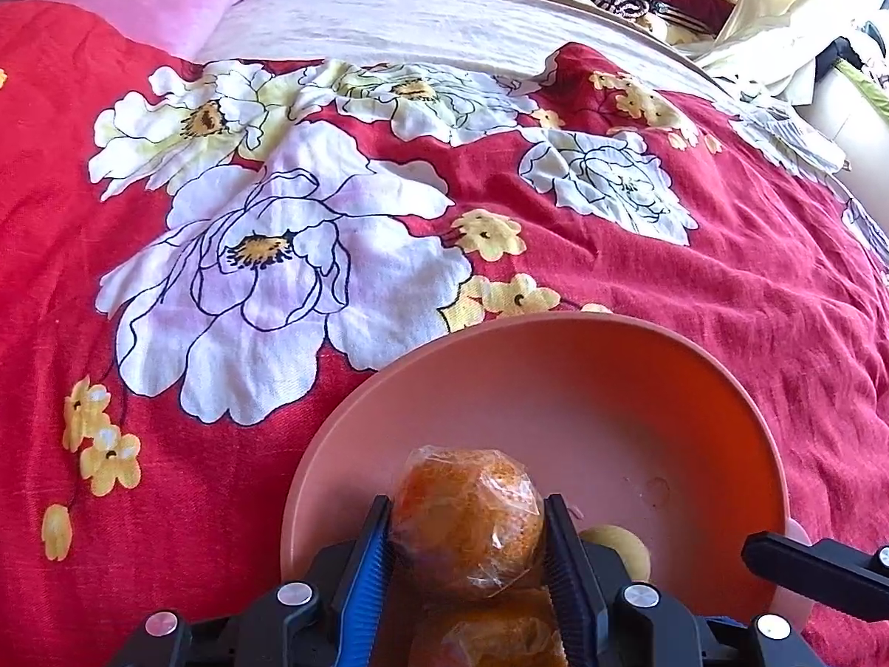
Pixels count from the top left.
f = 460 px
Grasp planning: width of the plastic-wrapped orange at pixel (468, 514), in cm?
3.5 centimeters
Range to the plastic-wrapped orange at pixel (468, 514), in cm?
9.8 centimeters
